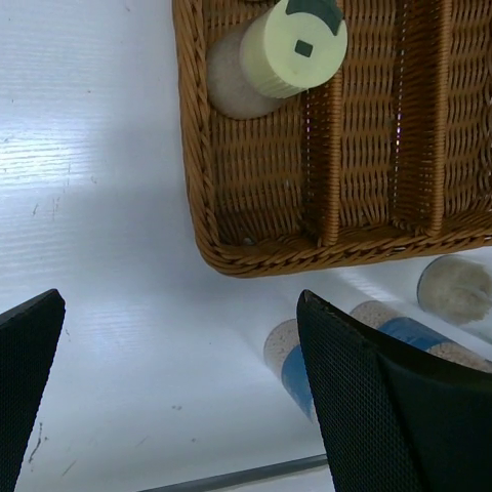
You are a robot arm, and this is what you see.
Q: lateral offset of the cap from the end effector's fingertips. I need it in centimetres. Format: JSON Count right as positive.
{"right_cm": 5.5}
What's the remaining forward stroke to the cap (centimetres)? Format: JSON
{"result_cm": 12.6}
